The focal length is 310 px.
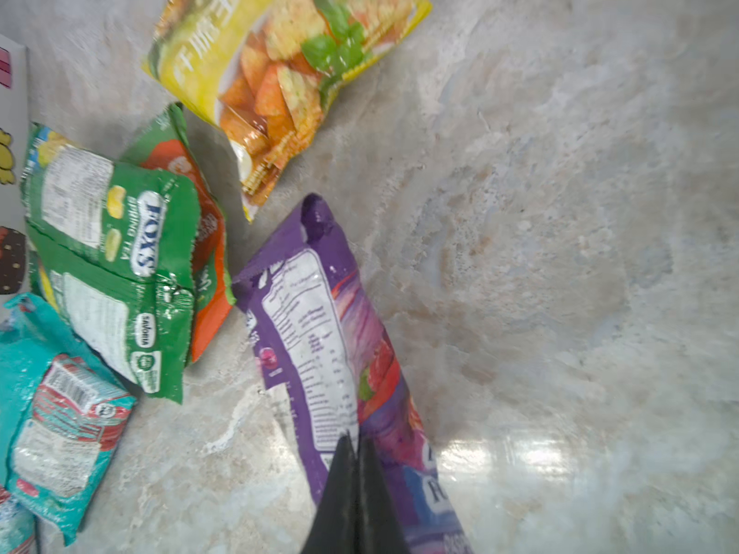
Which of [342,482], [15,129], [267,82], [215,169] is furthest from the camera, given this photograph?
[15,129]

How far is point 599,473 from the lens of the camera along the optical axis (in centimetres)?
15.0

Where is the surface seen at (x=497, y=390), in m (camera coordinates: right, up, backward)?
(0.065, -0.054, -0.161)

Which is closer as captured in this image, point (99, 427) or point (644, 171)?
point (644, 171)

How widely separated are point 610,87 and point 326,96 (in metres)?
0.13

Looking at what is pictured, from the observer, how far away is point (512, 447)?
0.16 meters

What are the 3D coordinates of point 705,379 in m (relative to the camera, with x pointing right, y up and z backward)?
(0.145, -0.041, -0.140)

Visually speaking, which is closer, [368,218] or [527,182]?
[527,182]

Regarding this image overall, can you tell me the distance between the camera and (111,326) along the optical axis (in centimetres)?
17.4

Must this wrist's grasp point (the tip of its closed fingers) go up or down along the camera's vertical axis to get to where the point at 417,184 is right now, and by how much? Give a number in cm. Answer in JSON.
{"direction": "up", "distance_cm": 9.7}

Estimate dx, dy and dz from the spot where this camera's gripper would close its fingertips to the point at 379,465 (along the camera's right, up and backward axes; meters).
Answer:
(0.007, 0.008, 0.019)

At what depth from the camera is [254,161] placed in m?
0.15

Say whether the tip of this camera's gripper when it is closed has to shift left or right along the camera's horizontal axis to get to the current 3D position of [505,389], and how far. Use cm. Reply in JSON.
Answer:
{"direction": "right", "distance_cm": 7.4}

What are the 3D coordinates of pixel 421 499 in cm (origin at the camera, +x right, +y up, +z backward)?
(1.2, -4.7, -7.0)

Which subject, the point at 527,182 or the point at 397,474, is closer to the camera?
the point at 397,474

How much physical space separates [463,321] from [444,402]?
0.04 metres

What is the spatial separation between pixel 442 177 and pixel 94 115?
0.27 meters

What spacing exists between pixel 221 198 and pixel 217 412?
13.6cm

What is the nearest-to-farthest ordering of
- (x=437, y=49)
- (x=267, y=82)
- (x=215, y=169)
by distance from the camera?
(x=267, y=82) → (x=437, y=49) → (x=215, y=169)

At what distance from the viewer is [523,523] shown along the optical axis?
6.26 inches

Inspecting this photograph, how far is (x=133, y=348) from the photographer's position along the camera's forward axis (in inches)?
6.99

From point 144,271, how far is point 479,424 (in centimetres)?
19.5

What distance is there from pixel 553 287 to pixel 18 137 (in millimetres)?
409

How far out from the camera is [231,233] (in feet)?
0.66

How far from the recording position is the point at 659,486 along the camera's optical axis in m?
0.14

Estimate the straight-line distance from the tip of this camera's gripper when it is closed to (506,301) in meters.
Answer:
0.11

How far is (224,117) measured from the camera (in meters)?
0.15
